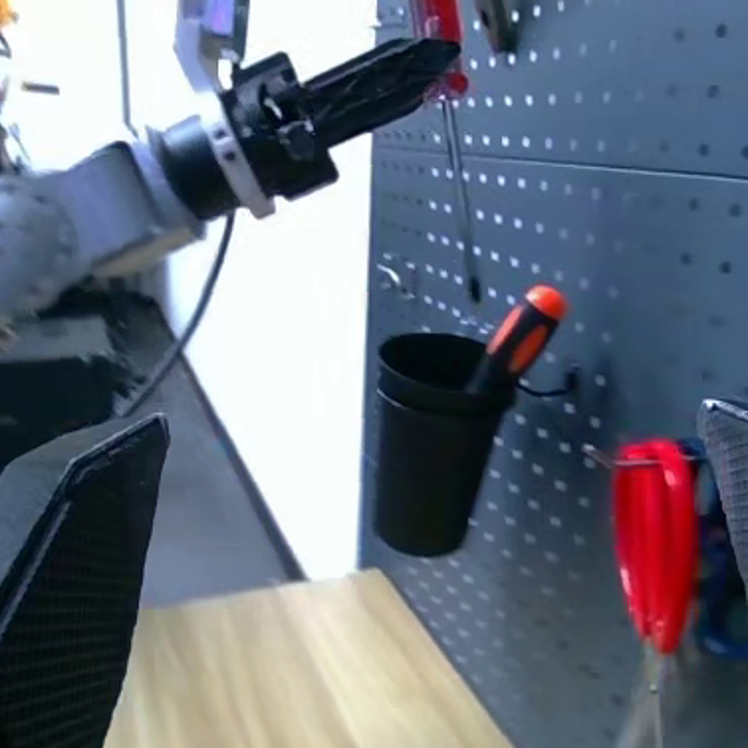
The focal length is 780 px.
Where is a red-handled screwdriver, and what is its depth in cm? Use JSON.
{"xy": [520, 338], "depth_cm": 38.0}
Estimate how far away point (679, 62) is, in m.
0.343
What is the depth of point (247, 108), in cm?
33.7
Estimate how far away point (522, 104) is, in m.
0.459
